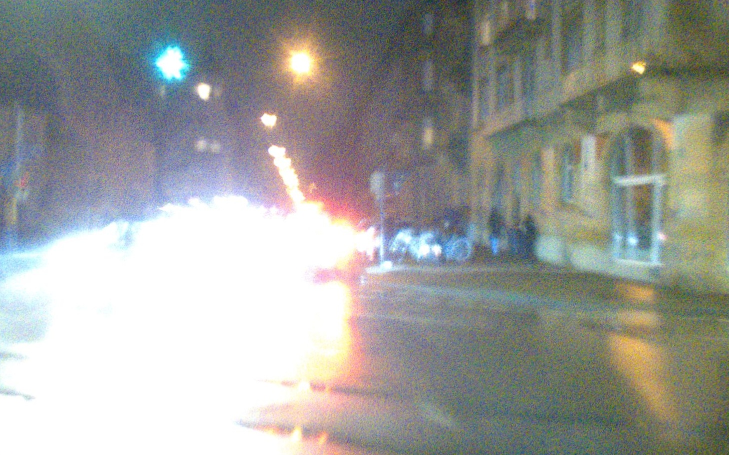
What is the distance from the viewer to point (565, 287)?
18.4 m

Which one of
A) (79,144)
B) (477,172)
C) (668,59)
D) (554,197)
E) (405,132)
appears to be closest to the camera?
(668,59)

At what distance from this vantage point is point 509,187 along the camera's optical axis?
33.6 metres

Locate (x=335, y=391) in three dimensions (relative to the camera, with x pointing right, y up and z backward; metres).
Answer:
(-0.26, -1.38, -7.14)

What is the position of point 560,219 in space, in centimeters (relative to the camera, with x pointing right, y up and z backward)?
(643, 25, -2681)

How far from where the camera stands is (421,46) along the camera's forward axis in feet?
173

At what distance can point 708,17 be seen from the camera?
17.9 meters

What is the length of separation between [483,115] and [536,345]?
30.1 meters

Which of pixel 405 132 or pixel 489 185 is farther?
pixel 405 132

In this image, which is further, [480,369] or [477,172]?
[477,172]

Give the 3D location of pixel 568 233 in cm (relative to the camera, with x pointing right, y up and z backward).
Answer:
(653, -17, -2609)

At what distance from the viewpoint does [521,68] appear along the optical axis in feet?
104

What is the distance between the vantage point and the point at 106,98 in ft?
206

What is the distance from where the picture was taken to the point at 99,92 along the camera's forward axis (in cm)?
6200

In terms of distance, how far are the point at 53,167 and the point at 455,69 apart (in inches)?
1239

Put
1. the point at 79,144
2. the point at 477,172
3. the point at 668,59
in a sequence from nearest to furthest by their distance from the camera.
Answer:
the point at 668,59
the point at 477,172
the point at 79,144

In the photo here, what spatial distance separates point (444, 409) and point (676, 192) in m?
13.8

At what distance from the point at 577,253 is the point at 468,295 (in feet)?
27.2

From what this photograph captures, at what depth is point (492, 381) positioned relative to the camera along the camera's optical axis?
760cm

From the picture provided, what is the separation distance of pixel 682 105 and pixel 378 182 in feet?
35.3

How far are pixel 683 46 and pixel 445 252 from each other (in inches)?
513

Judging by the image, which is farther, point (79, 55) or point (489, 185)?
point (79, 55)

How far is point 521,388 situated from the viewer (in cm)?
730
